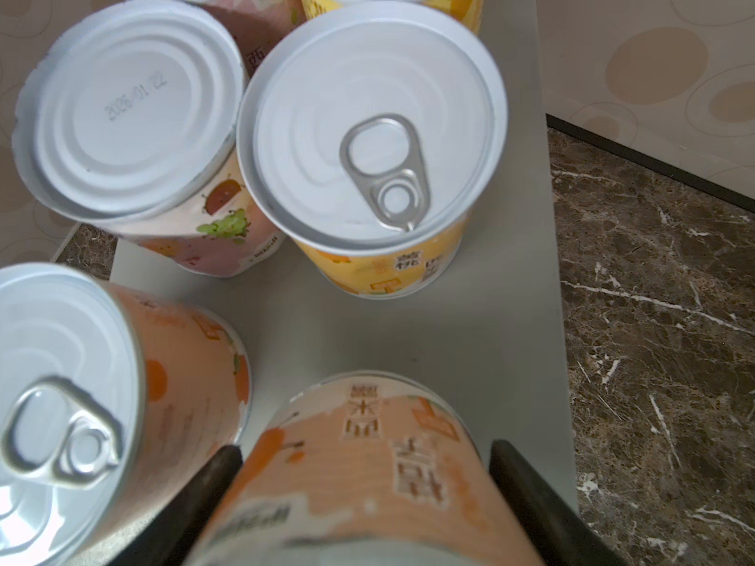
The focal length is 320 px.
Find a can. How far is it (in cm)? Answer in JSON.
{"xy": [373, 122], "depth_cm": 9.0}
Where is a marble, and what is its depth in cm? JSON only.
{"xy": [691, 281], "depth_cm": 45.5}
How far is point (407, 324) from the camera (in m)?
0.14
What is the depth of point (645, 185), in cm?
49.1
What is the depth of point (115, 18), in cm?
10.7
